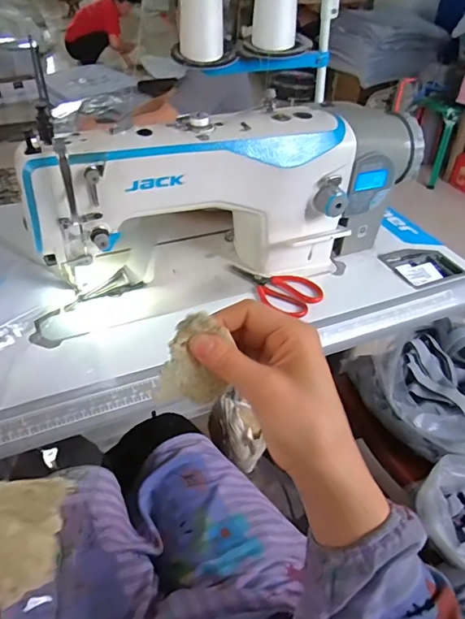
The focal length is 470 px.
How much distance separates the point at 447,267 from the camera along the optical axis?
0.79 metres

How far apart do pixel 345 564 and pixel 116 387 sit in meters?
0.34

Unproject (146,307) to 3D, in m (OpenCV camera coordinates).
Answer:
(-0.127, -0.003, 0.690)

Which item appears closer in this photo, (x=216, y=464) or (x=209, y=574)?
(x=209, y=574)

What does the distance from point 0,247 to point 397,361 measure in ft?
2.36

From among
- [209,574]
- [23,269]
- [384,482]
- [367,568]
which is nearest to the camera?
[367,568]

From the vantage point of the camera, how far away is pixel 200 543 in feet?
1.86

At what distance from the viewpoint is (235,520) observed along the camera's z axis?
0.57 metres

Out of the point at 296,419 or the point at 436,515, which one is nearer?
the point at 296,419

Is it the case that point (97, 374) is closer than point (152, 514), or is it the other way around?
point (97, 374)

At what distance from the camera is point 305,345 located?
311 mm

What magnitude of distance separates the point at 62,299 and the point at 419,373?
636 mm

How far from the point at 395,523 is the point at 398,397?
0.55 meters

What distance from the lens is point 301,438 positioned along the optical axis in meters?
0.29

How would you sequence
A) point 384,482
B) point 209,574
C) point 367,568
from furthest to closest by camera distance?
1. point 384,482
2. point 209,574
3. point 367,568

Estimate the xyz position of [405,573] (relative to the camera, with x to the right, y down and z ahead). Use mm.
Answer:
(116, 178, 315)

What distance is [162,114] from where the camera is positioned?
184.0 cm

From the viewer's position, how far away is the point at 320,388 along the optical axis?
0.30 m

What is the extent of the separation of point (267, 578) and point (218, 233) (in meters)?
0.53

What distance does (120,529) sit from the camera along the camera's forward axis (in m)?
0.58

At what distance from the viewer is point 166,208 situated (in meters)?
0.62

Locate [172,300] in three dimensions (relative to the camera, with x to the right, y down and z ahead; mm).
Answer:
(-91, -14, 708)

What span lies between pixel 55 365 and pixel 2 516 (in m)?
0.38
